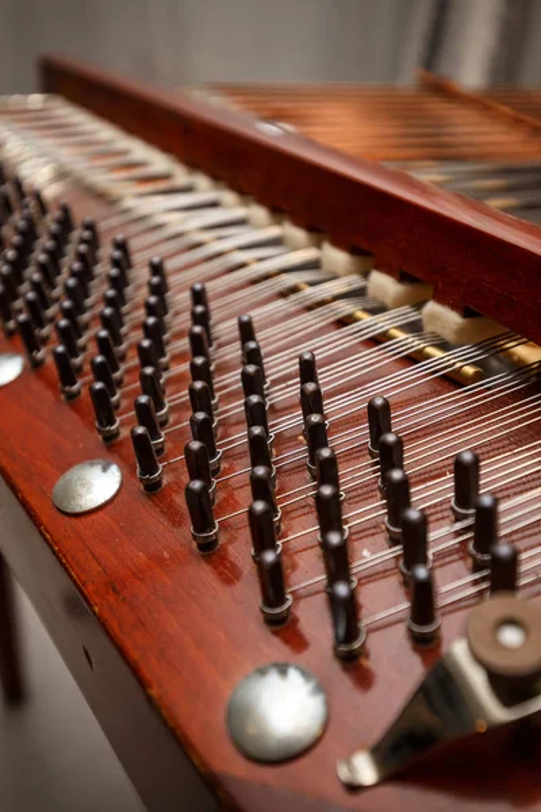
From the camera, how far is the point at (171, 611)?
36.3 cm.
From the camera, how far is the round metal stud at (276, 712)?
32.1 cm.
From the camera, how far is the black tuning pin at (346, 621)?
32.7 cm.
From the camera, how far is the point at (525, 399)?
43.0 cm.
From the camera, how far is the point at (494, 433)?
41.3 cm.
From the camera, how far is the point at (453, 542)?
36.1 cm.
